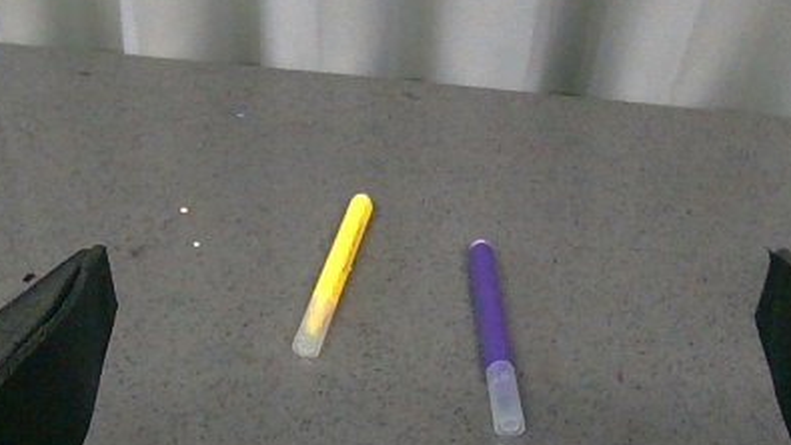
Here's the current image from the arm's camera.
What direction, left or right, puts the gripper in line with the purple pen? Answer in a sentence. For alignment with the purple pen, the direction of travel is right.
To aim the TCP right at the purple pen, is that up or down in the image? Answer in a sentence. Per the wrist feed, pointing the jaws at the purple pen needs a move down.
